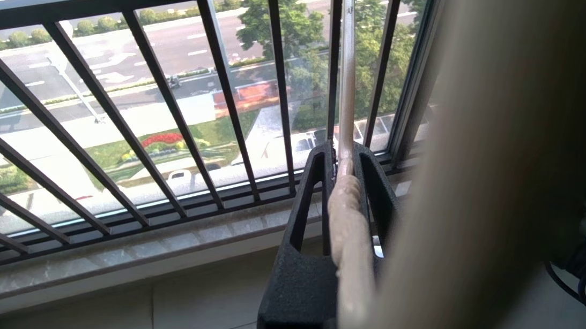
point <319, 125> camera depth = 895 millimeters
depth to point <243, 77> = 701 millimeters
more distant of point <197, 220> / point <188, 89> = Point <197, 220>
